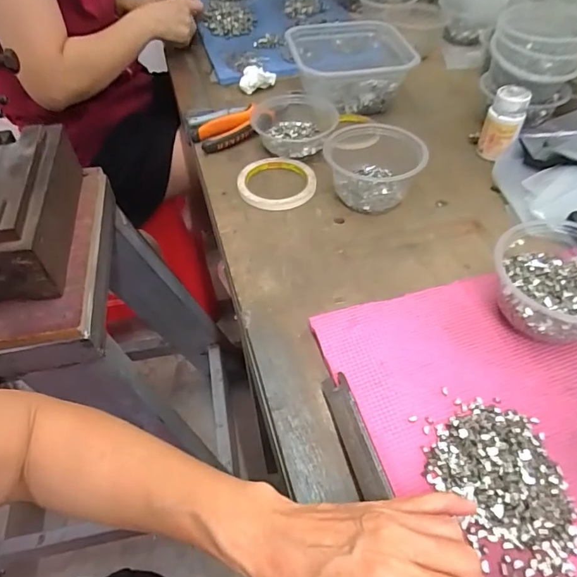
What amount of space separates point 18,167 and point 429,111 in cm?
56.6

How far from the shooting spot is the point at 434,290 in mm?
436

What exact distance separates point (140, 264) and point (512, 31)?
645mm

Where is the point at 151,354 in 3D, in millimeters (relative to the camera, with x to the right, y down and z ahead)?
(-329, 159, 1075)

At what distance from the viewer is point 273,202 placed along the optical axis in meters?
0.535

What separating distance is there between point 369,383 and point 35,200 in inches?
16.07

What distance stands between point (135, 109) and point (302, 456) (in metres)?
0.743

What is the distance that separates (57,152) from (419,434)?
541mm

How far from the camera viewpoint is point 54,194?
54.4cm

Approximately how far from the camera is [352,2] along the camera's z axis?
0.923m

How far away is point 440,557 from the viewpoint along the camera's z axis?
0.800 feet

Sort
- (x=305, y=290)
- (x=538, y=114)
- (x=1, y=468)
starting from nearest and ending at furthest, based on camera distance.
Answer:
(x=1, y=468), (x=305, y=290), (x=538, y=114)

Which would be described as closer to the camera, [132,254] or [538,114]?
[538,114]

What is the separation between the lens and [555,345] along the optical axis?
0.389 m

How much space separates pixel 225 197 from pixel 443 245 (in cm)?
26.5

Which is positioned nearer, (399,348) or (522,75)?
(399,348)

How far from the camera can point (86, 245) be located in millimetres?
562

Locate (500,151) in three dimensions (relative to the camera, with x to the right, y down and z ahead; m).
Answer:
(0.276, -0.178, 0.578)

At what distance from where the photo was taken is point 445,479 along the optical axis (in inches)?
12.45

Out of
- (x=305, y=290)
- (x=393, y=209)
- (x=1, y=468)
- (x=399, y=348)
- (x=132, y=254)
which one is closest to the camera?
(x=1, y=468)

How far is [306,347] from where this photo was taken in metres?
0.411

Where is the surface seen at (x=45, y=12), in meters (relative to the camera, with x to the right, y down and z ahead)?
(-0.343, -0.390, 0.639)

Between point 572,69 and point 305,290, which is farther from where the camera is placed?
point 572,69
